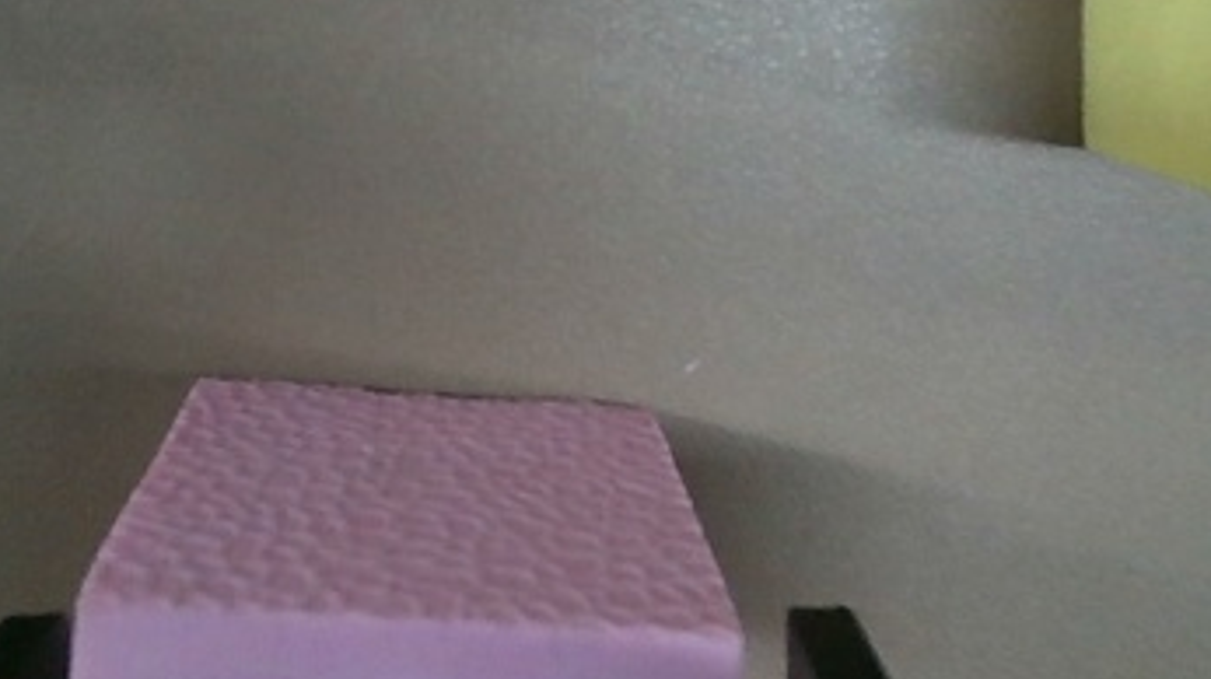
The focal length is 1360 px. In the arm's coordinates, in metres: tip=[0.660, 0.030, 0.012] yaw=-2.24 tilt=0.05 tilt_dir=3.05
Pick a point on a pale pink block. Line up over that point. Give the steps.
Pale pink block: at (400, 621)
Going straight down, the gripper lands at: (433, 642)
Error right in the image: about -0.001 m
Error up in the image: about 0.025 m
Image right, in the arm's axes = (cos(yaw), sin(yaw)) = (cos(-2.24), sin(-2.24)) = (-0.620, -0.784)
Image up, in the arm's axes = (-sin(yaw), cos(yaw)) = (0.784, -0.620)
Move = error right * image right + error up * image up = -0.001 * (-0.620, -0.784) + 0.025 * (0.784, -0.620) = (0.020, -0.015) m
Goal = tip + move = (0.660, 0.030) + (0.020, -0.015) = (0.680, 0.015) m
Length of the move = sqrt(0.020^2 + (-0.015)^2) = 0.025 m
Lined up before the move (within 0.02 m)? 0.025 >= 0.02, so no
